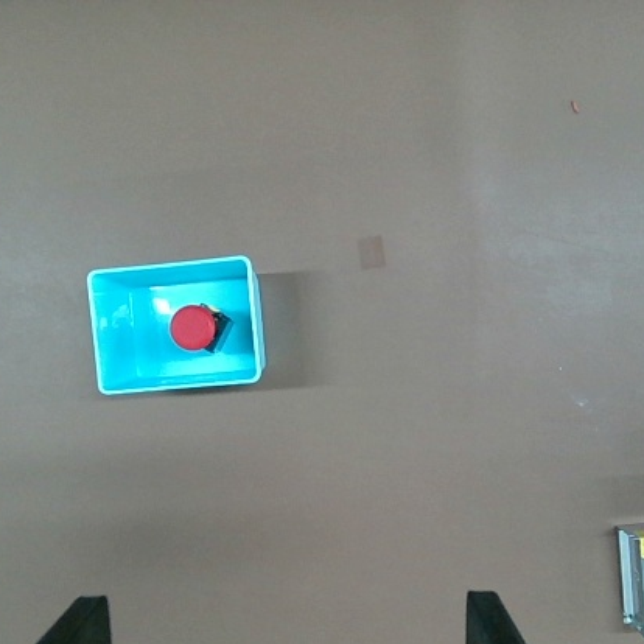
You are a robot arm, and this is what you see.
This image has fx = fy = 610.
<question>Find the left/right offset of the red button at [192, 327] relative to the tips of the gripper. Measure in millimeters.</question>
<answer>Close to 105 mm to the left.</answer>
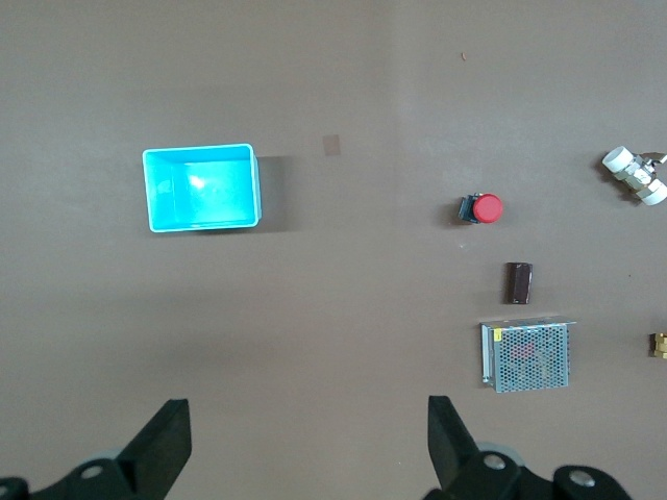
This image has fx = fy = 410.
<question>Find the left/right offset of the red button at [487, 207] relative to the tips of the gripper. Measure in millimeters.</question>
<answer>Close to 207 mm to the right.</answer>
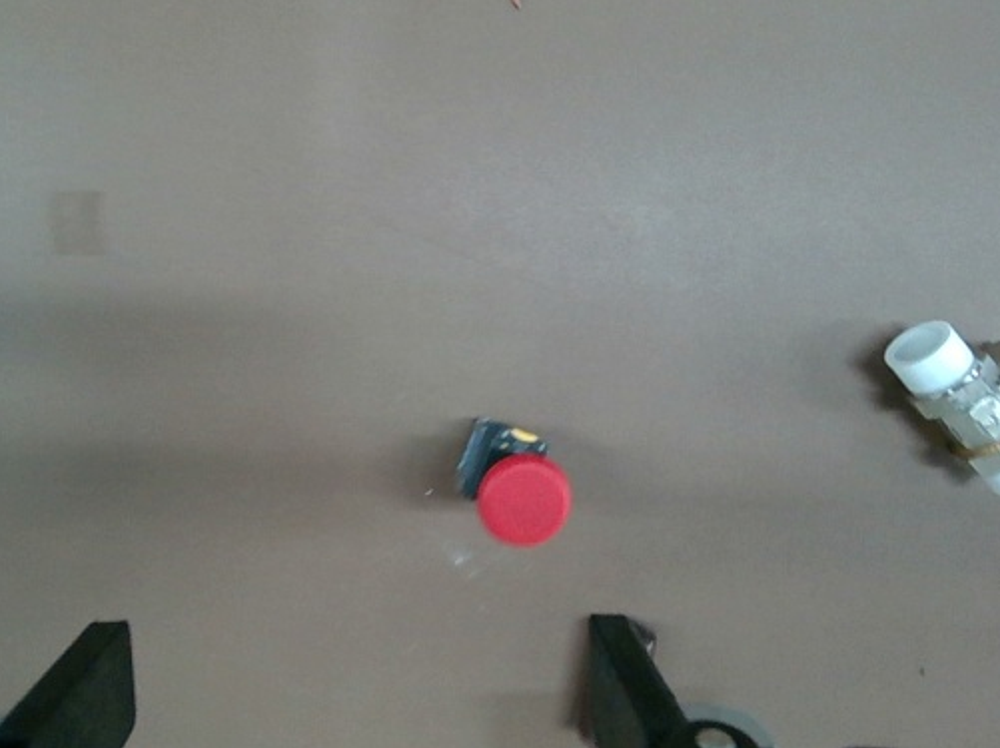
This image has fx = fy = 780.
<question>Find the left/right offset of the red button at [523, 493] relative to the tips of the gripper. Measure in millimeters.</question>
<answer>Close to 55 mm to the right.</answer>
